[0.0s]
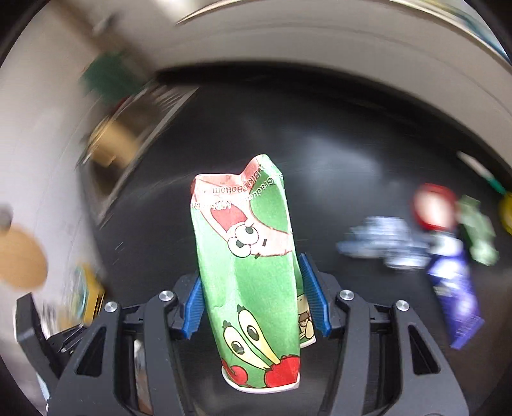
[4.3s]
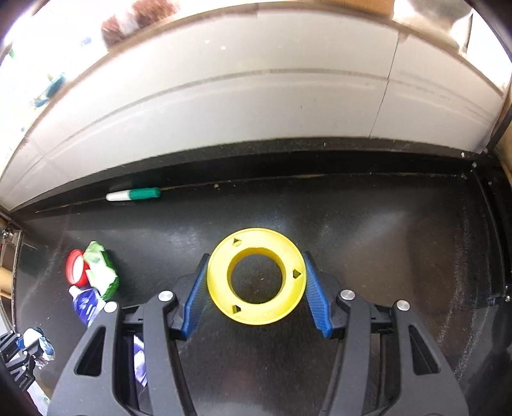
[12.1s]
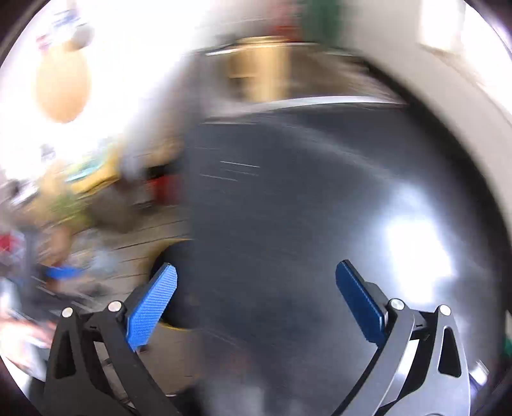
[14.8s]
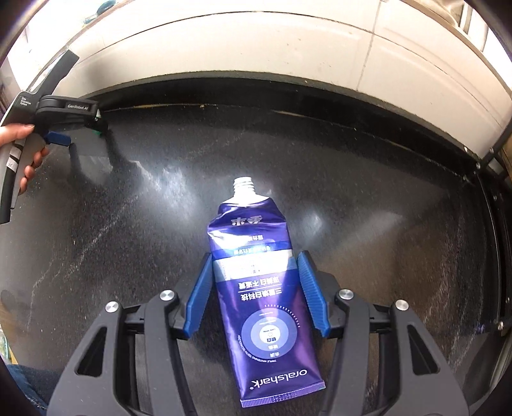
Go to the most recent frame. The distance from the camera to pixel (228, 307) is 10 cm.
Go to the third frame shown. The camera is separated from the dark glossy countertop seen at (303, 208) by 23 cm.
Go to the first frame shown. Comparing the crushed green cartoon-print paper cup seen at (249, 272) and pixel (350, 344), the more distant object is the crushed green cartoon-print paper cup seen at (249, 272).
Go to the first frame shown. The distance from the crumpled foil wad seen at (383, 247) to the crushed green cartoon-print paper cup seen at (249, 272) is 15 cm.
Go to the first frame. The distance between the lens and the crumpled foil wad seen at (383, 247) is 16 cm.
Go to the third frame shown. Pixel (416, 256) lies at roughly 18 cm from the camera.
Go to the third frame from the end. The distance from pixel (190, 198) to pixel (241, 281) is 11 cm.
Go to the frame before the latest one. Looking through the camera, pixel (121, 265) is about 100 cm away.
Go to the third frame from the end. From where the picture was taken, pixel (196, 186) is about 23 cm away.
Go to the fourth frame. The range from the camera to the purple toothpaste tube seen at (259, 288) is 10 cm.
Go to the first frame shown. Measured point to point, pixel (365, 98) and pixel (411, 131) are 8 cm apart.
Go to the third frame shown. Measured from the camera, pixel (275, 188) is 24 cm away.
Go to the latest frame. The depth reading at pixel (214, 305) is 12 cm.
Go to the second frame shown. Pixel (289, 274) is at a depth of 10 cm.
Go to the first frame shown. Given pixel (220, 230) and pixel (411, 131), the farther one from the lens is pixel (411, 131).
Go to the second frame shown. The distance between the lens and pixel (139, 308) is 7 cm.
